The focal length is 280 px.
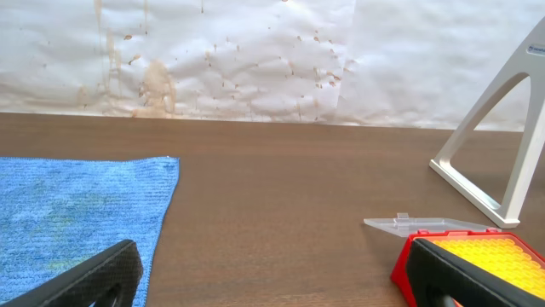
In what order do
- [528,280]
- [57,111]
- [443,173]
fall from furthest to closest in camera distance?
[57,111] → [443,173] → [528,280]

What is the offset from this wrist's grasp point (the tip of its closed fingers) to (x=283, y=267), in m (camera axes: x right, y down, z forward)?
(0.017, 0.085, 0.198)

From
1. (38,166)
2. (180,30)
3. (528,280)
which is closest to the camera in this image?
(528,280)

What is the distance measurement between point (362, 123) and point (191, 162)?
42.2 cm

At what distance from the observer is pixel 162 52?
531mm

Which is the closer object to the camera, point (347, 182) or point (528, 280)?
point (528, 280)

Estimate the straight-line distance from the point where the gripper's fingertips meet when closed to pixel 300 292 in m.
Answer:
0.204

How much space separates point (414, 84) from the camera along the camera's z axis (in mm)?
638

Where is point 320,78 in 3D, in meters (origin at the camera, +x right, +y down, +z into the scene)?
(0.117, -0.164, 0.600)

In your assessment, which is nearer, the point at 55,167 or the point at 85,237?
the point at 85,237

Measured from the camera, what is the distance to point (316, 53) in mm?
574

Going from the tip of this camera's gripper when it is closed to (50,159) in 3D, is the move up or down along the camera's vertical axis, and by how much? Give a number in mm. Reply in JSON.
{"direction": "up", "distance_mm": 28}

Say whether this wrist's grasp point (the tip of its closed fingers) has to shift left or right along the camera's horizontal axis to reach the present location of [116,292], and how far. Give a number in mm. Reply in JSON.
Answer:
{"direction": "left", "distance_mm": 49}

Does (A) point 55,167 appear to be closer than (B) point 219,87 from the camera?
Yes

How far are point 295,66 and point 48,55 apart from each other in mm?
470

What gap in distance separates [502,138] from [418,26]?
1.190 ft

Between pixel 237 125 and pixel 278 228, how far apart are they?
302 mm

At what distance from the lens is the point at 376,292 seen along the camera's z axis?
0.911 feet

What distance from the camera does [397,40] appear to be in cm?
58.7

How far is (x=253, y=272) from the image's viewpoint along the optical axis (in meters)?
0.286

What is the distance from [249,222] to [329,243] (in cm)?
10.2

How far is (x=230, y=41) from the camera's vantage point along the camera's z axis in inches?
21.29

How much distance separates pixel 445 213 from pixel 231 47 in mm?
470

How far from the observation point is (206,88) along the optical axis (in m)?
0.576

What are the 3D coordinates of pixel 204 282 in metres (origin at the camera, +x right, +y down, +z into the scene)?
(-0.061, 0.125, 0.269)

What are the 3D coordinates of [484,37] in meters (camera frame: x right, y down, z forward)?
(0.486, -0.262, 0.611)

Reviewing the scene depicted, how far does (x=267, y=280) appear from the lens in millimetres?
278
